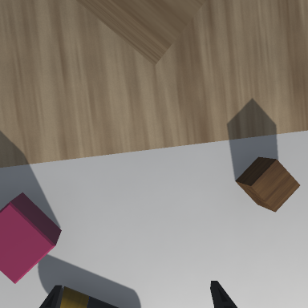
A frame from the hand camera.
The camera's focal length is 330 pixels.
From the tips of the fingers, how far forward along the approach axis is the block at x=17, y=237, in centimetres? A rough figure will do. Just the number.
7
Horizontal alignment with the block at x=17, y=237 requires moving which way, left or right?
left
